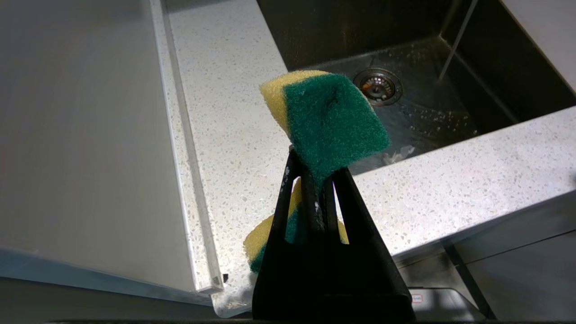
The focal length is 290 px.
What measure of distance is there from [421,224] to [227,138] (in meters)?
0.263

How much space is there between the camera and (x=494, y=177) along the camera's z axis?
1.176 feet

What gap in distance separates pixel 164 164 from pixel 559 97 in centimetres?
57.6

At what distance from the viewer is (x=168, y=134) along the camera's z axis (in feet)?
1.093

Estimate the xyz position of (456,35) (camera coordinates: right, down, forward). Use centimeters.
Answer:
(42.4, -33.0, 72.9)

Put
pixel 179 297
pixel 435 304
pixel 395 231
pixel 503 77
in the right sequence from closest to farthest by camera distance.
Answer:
1. pixel 179 297
2. pixel 395 231
3. pixel 503 77
4. pixel 435 304

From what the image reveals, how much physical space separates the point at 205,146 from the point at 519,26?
54.8cm

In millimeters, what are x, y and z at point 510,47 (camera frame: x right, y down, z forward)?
(404, -216, 526)

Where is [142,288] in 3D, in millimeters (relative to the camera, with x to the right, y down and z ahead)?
(-91, 77, 184)

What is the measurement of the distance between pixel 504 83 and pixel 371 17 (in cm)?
31.1

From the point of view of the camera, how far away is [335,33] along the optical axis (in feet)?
2.186

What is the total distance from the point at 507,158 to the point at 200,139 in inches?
15.79

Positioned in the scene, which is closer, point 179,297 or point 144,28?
point 179,297

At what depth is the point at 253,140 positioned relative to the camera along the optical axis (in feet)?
1.300

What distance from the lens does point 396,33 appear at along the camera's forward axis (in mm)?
725

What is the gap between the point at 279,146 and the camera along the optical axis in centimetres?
39.4

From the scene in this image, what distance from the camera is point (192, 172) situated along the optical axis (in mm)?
340

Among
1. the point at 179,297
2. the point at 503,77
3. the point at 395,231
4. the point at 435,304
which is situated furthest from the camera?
the point at 435,304

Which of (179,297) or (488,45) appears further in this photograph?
(488,45)

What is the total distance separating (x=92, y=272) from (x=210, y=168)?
24.9cm

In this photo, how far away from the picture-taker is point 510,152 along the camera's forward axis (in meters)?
0.376

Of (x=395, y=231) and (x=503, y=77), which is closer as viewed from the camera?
(x=395, y=231)

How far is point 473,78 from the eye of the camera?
2.260ft
